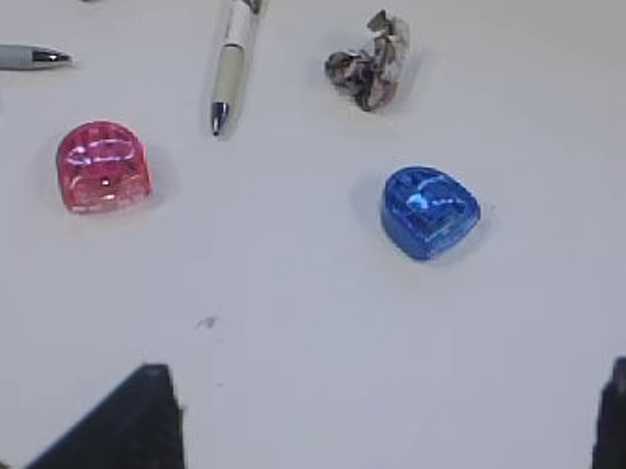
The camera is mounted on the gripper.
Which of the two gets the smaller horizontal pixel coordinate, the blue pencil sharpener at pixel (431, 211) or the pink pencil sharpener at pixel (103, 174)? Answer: the pink pencil sharpener
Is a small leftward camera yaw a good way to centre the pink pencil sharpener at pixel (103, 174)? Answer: yes
